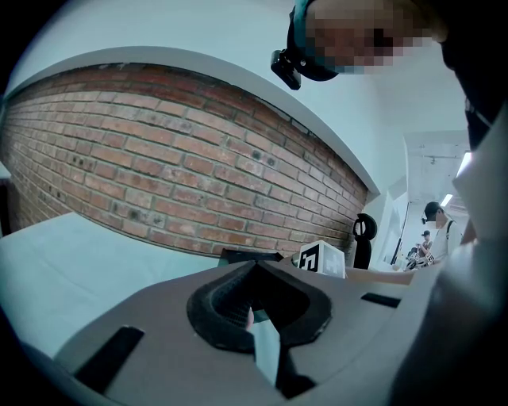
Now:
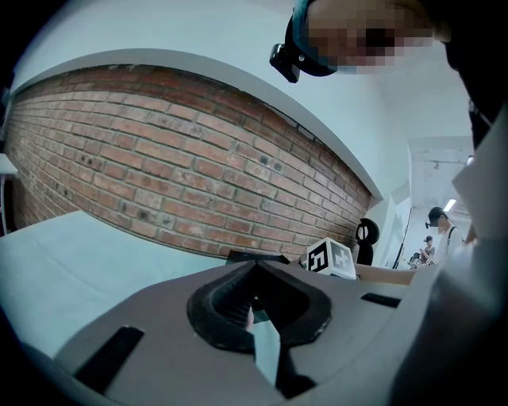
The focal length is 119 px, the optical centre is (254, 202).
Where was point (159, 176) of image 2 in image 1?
[149, 174]
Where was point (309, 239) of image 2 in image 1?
[305, 235]
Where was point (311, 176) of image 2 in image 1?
[306, 171]
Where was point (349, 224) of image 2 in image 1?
[346, 220]
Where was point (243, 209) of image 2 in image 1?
[235, 206]
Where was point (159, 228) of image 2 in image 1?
[151, 228]
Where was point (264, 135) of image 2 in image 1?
[256, 130]
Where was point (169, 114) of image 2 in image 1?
[158, 111]
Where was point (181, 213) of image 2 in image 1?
[172, 212]
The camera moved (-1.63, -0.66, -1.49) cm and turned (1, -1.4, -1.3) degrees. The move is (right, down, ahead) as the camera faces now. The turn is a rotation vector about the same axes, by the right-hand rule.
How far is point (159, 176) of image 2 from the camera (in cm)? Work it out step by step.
Same point in image 1: (149, 174)
Lens distortion: too large to triangulate
Depth by eye ≈ 35.5 cm
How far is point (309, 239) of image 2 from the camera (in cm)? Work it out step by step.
Same point in image 1: (305, 235)
Lens distortion: small
Corrected for the turn = (305, 235) rotated by (-1, 1.4, 1.3) degrees = (308, 239)
Shift in x = 308 − 309 = -1 px, too small to triangulate
Depth by eye ≈ 61.9 cm
